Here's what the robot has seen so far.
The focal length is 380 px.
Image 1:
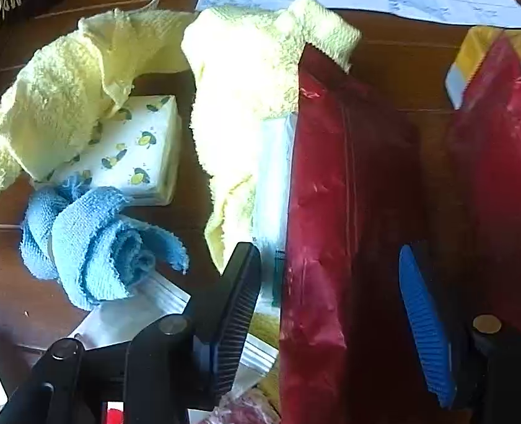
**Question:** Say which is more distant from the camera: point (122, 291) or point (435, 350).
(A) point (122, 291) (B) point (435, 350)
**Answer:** A

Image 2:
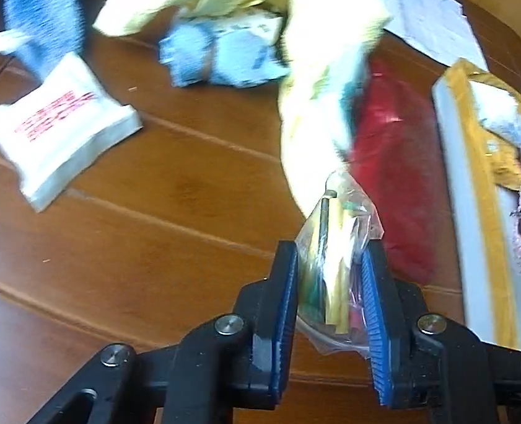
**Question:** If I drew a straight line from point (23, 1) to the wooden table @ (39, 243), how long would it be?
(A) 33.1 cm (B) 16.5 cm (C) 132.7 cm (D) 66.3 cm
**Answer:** B

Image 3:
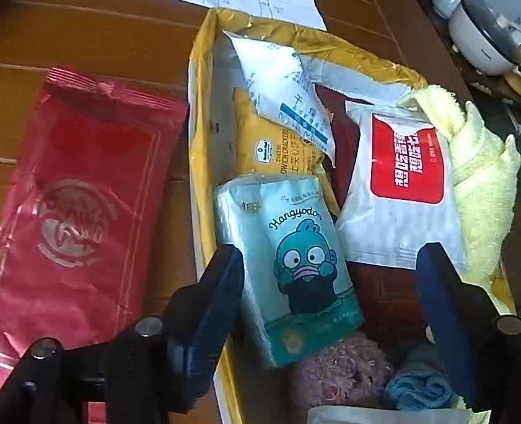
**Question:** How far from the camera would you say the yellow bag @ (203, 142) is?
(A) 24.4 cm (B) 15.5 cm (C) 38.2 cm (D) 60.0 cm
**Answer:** B

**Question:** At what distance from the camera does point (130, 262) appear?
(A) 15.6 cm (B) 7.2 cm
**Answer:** A

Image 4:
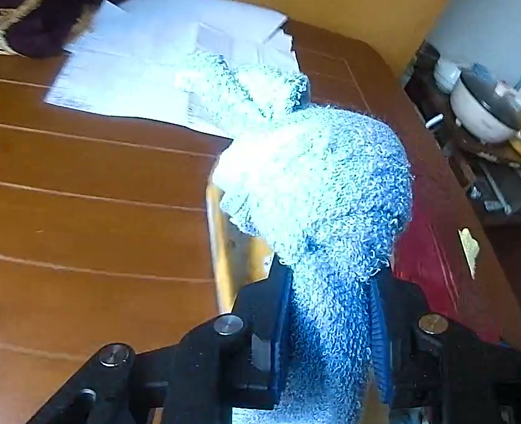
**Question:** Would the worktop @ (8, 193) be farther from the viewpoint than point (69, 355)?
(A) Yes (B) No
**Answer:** A

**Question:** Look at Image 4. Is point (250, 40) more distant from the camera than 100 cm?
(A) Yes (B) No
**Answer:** B

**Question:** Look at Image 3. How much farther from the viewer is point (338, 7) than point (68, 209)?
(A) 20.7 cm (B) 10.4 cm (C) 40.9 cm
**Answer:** A

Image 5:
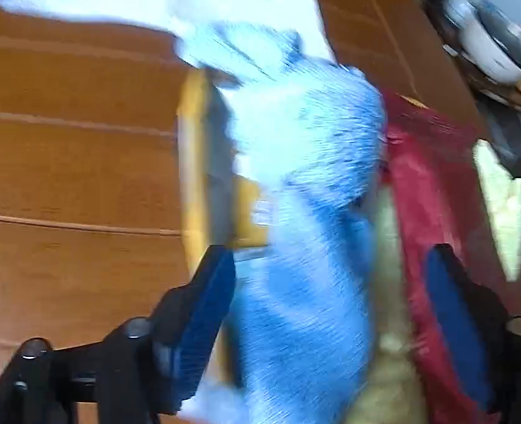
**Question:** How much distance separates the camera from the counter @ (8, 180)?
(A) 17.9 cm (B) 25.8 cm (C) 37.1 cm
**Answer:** A

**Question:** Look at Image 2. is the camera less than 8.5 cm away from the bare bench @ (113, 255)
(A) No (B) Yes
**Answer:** A

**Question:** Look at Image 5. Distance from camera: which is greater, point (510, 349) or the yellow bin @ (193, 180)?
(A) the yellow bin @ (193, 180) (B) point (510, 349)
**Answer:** A

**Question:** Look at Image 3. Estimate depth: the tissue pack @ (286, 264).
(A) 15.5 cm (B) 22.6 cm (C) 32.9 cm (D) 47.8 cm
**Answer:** A

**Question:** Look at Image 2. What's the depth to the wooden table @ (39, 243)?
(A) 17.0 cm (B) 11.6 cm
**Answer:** A

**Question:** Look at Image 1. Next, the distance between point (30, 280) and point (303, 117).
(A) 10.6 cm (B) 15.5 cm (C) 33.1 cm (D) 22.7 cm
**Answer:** B

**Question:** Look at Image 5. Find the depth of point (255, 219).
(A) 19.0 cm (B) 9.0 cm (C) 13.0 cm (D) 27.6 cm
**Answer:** A

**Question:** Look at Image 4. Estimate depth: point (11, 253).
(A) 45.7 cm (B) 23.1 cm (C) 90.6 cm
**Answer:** B

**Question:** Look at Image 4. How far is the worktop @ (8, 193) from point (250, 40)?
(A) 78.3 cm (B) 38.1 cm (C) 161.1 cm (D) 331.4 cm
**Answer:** B

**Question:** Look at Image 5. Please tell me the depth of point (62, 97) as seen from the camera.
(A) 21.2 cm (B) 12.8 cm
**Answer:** A

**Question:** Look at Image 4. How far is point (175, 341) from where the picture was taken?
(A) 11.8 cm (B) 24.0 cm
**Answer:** B

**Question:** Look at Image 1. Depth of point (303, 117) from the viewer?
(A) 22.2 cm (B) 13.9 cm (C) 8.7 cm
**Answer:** B

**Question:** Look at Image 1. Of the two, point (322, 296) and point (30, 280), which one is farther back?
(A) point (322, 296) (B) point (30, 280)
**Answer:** B

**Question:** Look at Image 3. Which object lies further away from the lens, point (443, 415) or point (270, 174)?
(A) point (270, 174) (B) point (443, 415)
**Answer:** A

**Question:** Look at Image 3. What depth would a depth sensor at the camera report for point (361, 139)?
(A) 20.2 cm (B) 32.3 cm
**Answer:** A

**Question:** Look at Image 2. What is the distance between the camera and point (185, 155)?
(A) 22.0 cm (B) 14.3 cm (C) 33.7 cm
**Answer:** A

